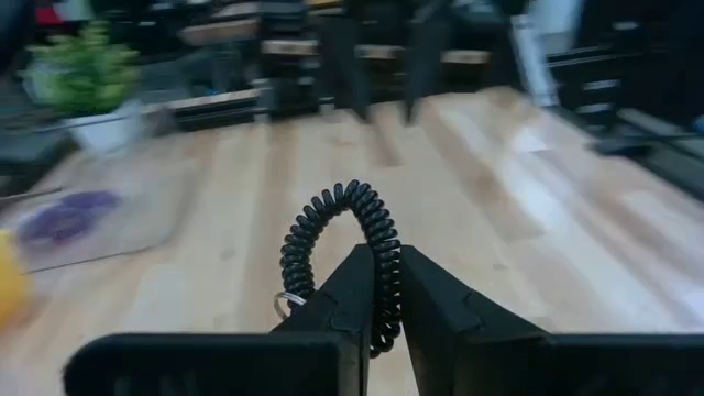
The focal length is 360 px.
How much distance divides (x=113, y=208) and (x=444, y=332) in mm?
457

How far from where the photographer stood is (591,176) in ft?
1.194

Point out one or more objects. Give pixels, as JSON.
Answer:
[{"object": "small metal ring", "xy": [289, 297]}, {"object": "black spring keychain", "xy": [350, 249]}]

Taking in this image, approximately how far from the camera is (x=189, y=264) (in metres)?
0.320

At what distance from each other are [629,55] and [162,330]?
0.780 m

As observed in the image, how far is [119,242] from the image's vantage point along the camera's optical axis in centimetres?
35.7

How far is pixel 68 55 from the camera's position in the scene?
465 millimetres

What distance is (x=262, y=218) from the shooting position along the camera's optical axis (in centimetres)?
36.6

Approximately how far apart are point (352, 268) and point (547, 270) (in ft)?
0.782

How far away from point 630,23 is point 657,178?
419mm

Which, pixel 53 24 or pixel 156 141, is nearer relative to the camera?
pixel 156 141

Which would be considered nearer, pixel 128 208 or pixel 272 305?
pixel 272 305

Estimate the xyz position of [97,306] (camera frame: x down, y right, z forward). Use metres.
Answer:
(0.086, -0.211, 0.289)

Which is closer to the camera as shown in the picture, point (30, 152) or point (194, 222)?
point (194, 222)

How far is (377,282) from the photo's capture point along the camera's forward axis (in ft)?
0.334

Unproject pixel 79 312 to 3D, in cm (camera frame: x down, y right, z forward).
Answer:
(9.0, -22.3, 28.5)

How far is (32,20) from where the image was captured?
3411mm

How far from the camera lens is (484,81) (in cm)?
61.5
